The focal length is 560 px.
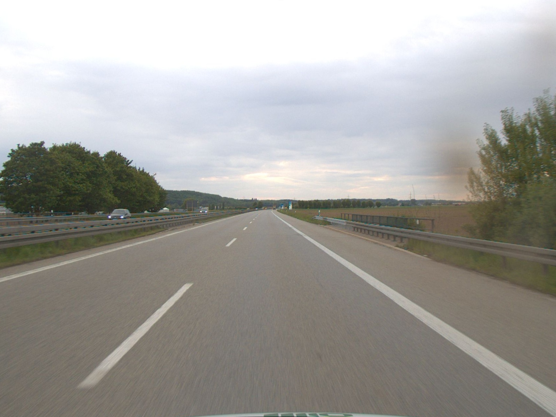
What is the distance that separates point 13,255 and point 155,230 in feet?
64.2

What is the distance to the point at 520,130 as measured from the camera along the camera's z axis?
86.8 feet

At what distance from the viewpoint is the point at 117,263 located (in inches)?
625

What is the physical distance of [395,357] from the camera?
5.97m

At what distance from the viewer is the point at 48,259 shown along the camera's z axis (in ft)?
54.3

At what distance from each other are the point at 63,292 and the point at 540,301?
8.52m

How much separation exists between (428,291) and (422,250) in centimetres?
975

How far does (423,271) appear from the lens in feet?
46.9

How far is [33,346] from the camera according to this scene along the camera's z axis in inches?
244

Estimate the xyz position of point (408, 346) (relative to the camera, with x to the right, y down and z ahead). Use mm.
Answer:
(1494, 1500, 6413)

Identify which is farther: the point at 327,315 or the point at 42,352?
the point at 327,315

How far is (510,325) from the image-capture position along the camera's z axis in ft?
25.1

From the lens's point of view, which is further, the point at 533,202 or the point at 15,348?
the point at 533,202

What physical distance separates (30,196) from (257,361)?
71.1m

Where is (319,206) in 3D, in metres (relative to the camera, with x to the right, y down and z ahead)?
(4.44, -0.21, 59.76)

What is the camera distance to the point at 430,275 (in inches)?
538

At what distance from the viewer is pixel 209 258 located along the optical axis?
1754 cm

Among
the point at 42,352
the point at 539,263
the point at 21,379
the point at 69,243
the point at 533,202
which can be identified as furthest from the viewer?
the point at 69,243

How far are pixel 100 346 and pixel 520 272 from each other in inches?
388

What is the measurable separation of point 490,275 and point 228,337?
8902mm

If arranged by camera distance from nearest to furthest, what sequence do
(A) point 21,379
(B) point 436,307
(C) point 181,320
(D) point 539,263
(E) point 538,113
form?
(A) point 21,379 → (C) point 181,320 → (B) point 436,307 → (D) point 539,263 → (E) point 538,113

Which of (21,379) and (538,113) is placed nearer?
(21,379)

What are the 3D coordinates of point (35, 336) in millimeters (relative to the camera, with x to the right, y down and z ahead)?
(-2868, 1446, 6640)
